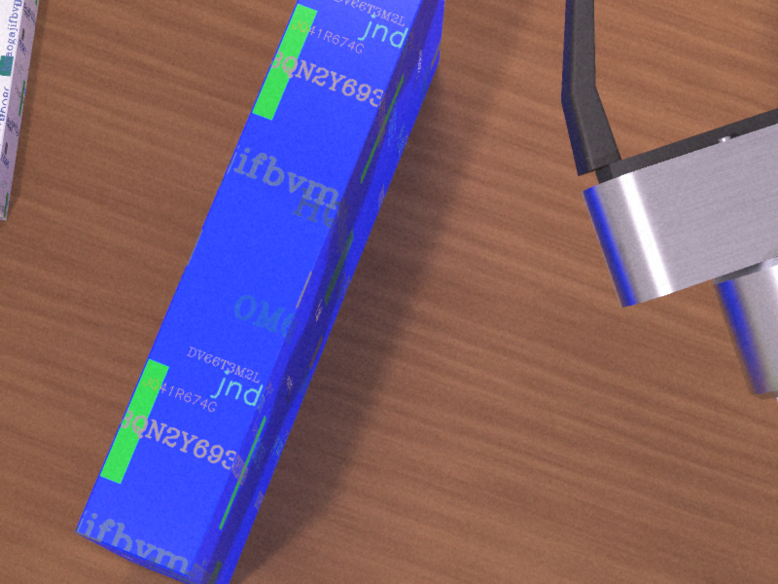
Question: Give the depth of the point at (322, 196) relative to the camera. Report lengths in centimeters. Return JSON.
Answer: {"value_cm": 88.8}

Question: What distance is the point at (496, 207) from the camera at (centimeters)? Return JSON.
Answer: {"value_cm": 109.1}

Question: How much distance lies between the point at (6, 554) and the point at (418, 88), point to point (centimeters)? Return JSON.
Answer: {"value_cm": 32.1}

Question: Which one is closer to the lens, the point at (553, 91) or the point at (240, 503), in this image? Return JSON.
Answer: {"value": "point at (240, 503)"}

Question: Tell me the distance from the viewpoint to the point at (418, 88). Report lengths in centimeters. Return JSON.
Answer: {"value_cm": 104.7}

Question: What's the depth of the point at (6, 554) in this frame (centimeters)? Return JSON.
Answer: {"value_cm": 105.4}

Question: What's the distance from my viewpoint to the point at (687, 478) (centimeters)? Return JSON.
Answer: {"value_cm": 106.4}

